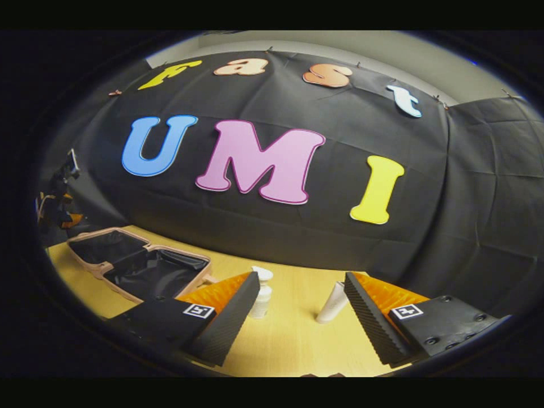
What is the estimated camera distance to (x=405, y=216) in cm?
55.0

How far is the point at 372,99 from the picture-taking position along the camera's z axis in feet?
1.86

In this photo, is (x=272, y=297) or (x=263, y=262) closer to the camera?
(x=272, y=297)

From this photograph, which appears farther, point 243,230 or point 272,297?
point 243,230

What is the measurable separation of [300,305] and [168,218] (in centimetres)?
58.3

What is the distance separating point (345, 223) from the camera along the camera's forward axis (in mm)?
564

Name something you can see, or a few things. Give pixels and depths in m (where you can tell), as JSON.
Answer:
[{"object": "open suitcase", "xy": [149, 270]}, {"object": "white pump bottle", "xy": [262, 293]}, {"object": "black cloth wall", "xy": [449, 215], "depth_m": 0.493}, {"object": "white tube", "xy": [332, 303], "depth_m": 0.327}, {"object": "table", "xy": [290, 340], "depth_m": 0.278}]

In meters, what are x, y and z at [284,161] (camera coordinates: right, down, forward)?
(0.035, -0.151, 0.546)

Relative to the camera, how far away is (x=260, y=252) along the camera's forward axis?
63.1 cm

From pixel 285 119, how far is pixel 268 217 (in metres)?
0.38

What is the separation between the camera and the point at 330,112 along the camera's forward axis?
55.6cm

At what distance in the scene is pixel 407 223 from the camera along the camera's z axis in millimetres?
552

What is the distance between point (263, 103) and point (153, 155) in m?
0.46

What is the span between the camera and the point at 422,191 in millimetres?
546

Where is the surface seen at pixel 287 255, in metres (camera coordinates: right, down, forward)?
(0.052, 0.212, 0.623)

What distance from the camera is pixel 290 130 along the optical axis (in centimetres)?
54.7

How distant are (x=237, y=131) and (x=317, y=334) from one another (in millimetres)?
688

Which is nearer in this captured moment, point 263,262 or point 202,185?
point 202,185
